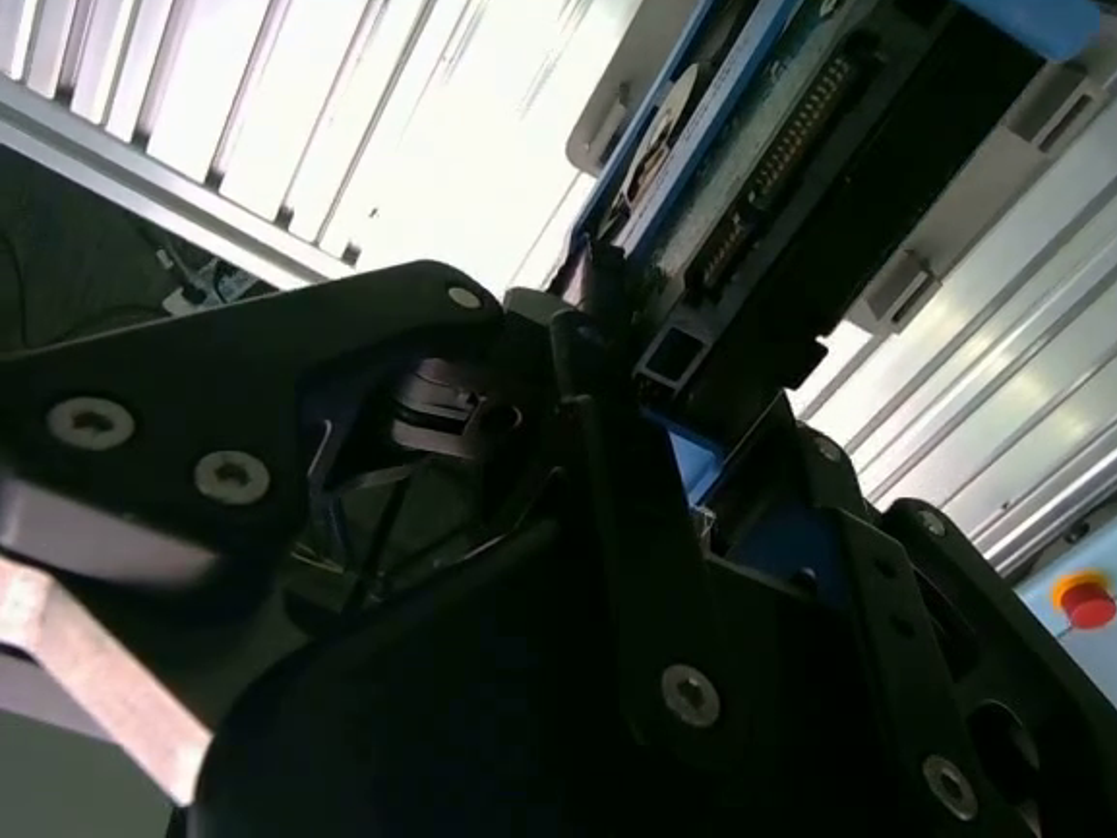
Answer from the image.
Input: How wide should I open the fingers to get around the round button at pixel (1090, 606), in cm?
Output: ~2.8 centimetres
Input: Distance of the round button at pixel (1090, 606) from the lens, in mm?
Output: ~472 millimetres
